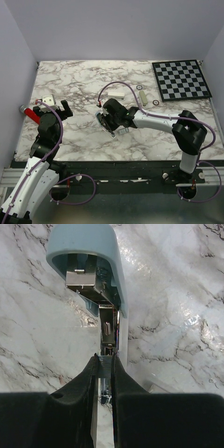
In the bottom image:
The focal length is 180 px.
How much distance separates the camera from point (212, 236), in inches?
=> Approximately 6 inches
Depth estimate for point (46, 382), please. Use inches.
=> Approximately 8 inches
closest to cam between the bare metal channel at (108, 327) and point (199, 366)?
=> The bare metal channel at (108, 327)
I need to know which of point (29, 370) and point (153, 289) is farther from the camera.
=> Point (29, 370)
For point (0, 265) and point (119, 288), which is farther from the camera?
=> Point (0, 265)
